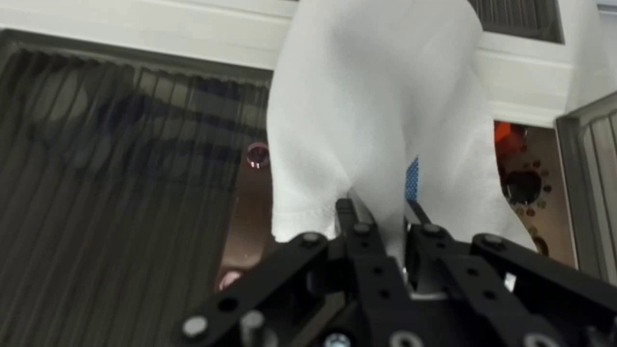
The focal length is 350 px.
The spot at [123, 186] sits 35.9 centimetres from the camera.
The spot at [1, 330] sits 31.4 centimetres from the camera.
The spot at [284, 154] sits 16.1 centimetres from the camera.
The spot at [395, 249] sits 15.0 centimetres from the camera.
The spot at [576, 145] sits 24.5 centimetres from the camera.
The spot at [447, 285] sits 10.5 centimetres from the camera.
